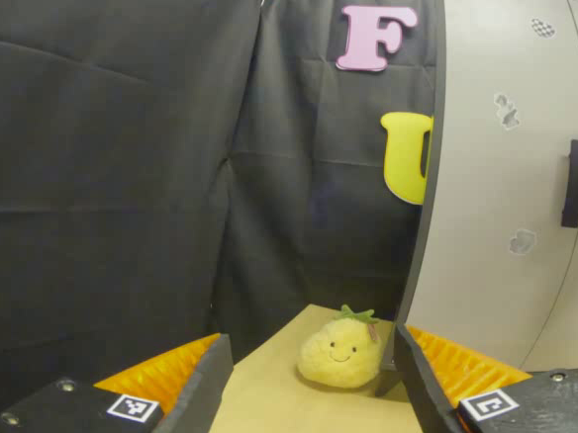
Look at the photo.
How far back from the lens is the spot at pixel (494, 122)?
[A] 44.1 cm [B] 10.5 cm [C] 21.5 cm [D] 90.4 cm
[A] 44.1 cm
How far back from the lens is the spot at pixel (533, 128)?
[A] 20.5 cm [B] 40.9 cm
[B] 40.9 cm
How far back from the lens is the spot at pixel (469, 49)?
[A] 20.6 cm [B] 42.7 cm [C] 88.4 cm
[B] 42.7 cm
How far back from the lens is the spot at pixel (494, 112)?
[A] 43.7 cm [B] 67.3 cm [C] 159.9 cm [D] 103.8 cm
[A] 43.7 cm
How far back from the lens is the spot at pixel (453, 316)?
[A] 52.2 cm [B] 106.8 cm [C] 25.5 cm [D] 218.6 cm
[A] 52.2 cm
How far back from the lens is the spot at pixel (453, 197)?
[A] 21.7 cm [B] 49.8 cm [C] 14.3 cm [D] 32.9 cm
[B] 49.8 cm
